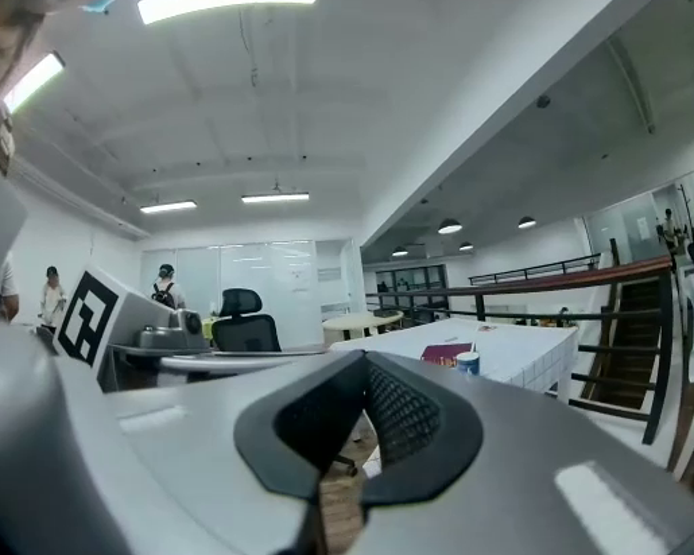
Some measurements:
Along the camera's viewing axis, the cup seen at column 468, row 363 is 1.8 feet out.
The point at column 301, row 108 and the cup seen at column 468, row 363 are 11.5 feet apart.
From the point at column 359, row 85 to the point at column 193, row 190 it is 13.8 feet.
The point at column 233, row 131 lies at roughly 8.7 feet from the camera.
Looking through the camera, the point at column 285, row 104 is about 7.5 feet away.
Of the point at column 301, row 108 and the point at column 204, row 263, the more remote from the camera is the point at column 204, row 263.
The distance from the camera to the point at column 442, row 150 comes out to 5.1 feet.
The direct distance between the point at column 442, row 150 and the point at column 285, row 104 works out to 7.8 feet.
